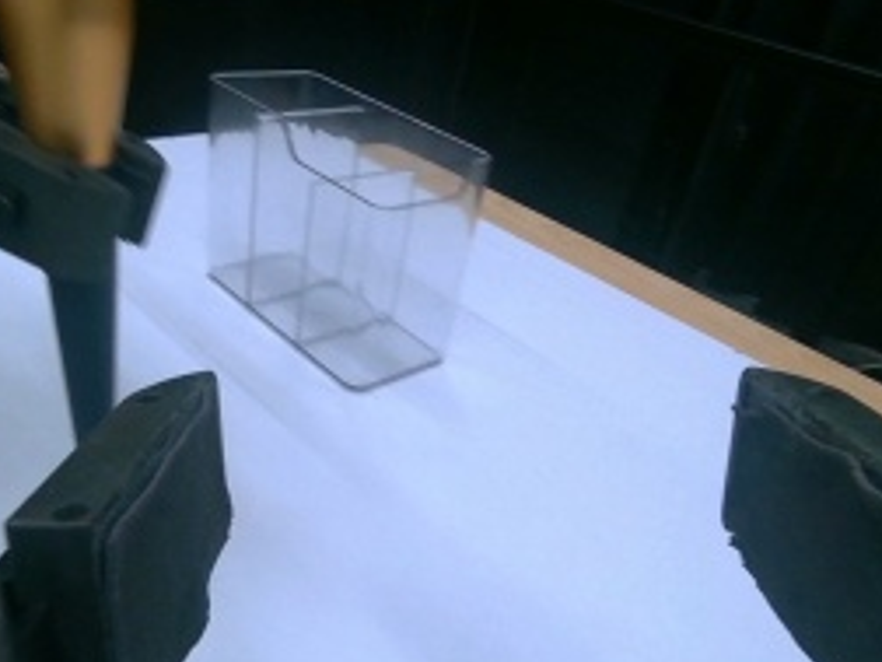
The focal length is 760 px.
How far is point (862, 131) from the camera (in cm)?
170.7
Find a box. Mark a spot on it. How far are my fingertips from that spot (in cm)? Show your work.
Where the fingertips would meet: at (471, 415), depth ~ 11.2 cm
Box: at (348, 222), depth ~ 29.9 cm
Ahead = object depth - fingertip depth = 29.9 - 11.2 = 18.7 cm
Right of the fingertips ~ -3.4 cm
Down from the fingertips ~ -6.5 cm
Distance = sqrt(ahead**2 + right**2 + down**2) = sqrt(18.7**2 + (-3.4)**2 + (-6.5)**2) = 20.1 cm
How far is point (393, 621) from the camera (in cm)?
23.6
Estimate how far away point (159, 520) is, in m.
0.074
